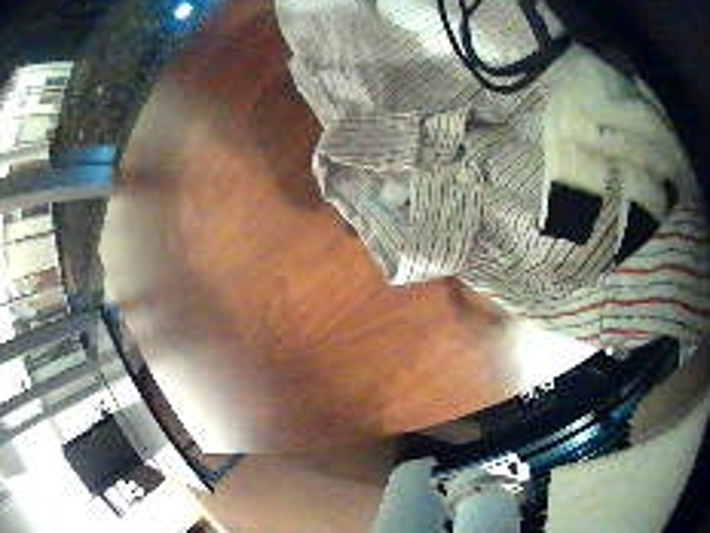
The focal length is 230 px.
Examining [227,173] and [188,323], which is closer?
[227,173]

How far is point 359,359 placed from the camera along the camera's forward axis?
19.4cm

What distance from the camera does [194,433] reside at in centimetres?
33.3

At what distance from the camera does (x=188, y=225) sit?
24.2 centimetres

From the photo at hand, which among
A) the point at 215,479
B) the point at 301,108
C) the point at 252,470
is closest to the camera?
the point at 301,108

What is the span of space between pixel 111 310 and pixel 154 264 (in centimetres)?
77.6

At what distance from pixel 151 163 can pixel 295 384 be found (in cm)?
38.7

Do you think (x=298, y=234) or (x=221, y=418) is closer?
(x=298, y=234)

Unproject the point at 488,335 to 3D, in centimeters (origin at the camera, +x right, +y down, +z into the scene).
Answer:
(10.3, 4.7, 16.0)

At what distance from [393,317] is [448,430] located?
1052mm

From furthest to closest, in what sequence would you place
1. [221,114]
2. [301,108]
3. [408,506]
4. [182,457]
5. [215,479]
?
1. [408,506]
2. [215,479]
3. [182,457]
4. [221,114]
5. [301,108]

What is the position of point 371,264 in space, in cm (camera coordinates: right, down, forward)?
(1.3, -0.2, 18.2)

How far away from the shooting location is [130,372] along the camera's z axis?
0.475m

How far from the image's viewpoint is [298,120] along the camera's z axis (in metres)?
0.186

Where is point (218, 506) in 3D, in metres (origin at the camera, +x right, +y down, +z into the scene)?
(-2.024, 3.741, 1.881)

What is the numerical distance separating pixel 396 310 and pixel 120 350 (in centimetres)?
90.6

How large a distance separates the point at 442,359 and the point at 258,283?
0.605 ft

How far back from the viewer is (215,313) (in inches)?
9.67

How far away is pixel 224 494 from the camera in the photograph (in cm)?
166.3

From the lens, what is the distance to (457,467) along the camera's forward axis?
8.64 inches

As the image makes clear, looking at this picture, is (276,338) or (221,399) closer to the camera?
(276,338)

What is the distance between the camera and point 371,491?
40.40 inches

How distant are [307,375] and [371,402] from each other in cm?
7.2
